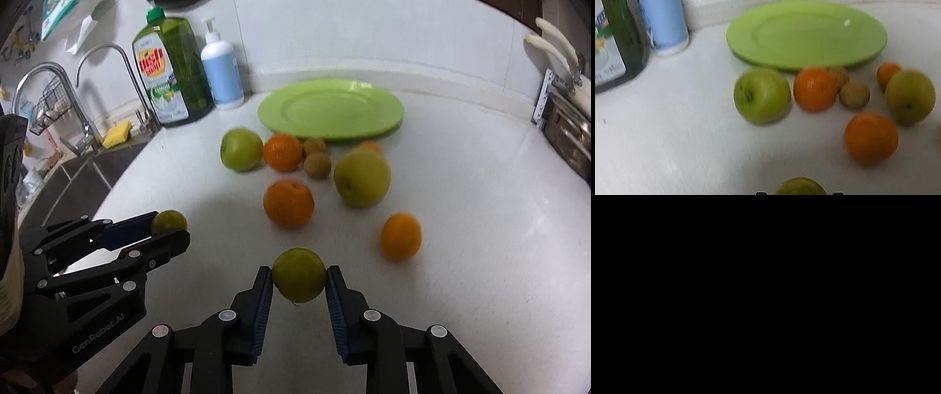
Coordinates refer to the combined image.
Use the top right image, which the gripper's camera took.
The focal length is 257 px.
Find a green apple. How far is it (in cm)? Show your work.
Position in the image: (762, 95)
Edge pixels: (733, 95), (791, 95)
Apparent span = 791 - 733 = 58 px
Actual span ≈ 5.0 cm
Distance = focal length × actual span / apparent span = 257 × 5.0 / 58 = 22.2 cm
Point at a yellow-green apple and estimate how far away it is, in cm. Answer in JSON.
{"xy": [909, 97], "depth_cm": 20.7}
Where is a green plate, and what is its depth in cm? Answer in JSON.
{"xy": [806, 39], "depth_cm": 33.5}
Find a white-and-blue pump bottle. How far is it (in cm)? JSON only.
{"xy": [661, 10], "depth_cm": 27.0}
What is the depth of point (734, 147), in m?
0.215
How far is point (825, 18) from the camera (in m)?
0.382
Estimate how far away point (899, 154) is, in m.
0.209
